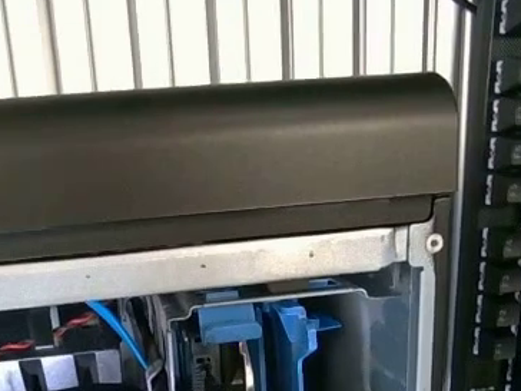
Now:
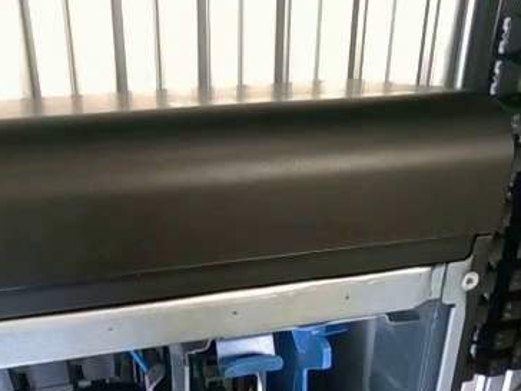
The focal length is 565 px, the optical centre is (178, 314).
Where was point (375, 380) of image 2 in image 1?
[374, 377]
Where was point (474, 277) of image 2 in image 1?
[438, 238]
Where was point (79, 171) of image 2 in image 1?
[60, 132]
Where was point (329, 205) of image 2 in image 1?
[286, 164]
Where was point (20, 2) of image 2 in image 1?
[53, 66]
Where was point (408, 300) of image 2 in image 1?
[374, 260]
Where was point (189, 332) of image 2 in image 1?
[162, 283]
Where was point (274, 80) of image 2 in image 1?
hidden
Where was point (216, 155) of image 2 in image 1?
[180, 120]
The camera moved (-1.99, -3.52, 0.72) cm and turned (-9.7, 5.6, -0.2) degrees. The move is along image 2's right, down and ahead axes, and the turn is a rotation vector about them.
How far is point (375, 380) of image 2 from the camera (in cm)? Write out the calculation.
Match in image 1: (374, 377)
Lens distortion: small
Without the rotation = (374, 377) rotated by (9.7, -5.6, 0.2) degrees = (313, 281)
Disparity in y = 281 - 380 = -99 px
Pixels from centre = 281 - 314 = -33 px
Depth = (focal length * move down - pixels from centre * move ahead) / disparity = (565 * (-3.52) - (-33) * 0.72) / (-99) = (-1988.8 - (-23.76)) / (-99) = -1965.04 / (-99) = 19.8 cm
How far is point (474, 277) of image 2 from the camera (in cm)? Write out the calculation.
Match in image 1: (438, 238)
Lens distortion: small
Without the rotation = (438, 238) rotated by (9.7, -5.6, 0.2) degrees = (382, 143)
Disparity in y = 143 - 277 = -134 px
Pixels from centre = 143 - 314 = -171 px
Depth = (focal length * move down - pixels from centre * move ahead) / disparity = (565 * (-3.52) - (-171) * 0.72) / (-134) = (-1988.8 - (-123.12)) / (-134) = -1865.68 / (-134) = 13.9 cm
